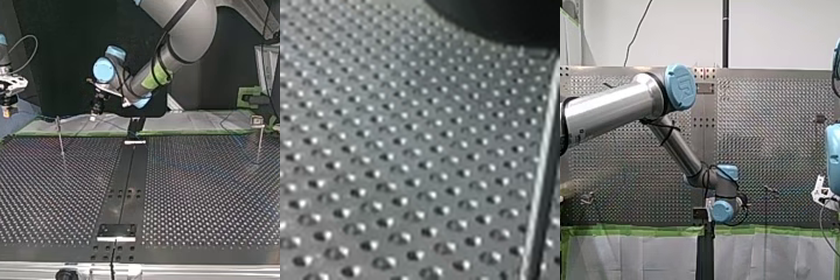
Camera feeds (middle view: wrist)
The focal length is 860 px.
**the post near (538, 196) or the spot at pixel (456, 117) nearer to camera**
The post near (538, 196)

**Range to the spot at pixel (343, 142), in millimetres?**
~457mm

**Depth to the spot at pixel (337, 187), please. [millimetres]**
~414mm

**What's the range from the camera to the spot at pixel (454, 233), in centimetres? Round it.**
~39cm

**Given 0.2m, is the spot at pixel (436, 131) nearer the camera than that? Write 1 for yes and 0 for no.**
0

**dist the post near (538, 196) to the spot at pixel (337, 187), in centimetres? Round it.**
~12cm

